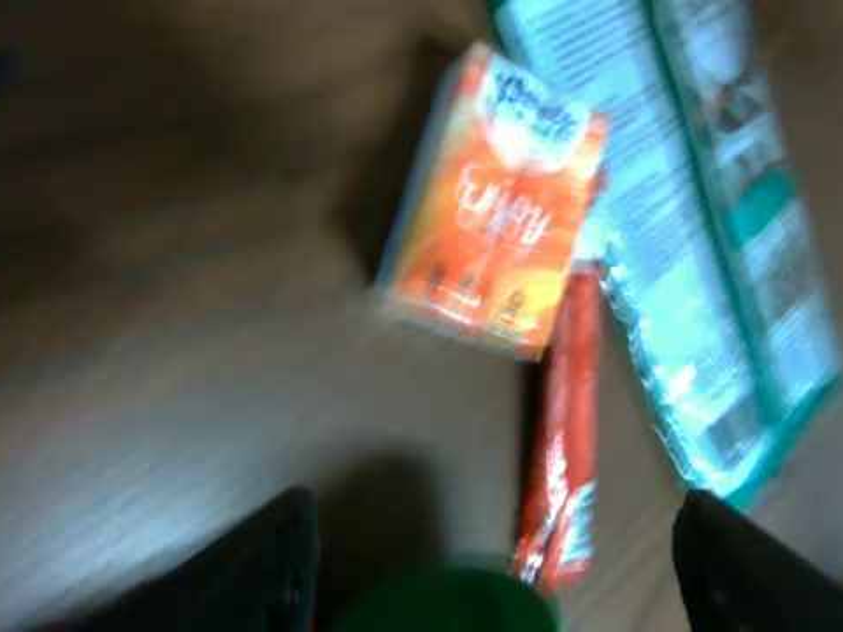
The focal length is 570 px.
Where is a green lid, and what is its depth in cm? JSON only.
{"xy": [469, 599], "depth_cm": 16.0}
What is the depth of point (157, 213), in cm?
13.6
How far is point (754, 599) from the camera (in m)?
0.066
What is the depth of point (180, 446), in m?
0.142
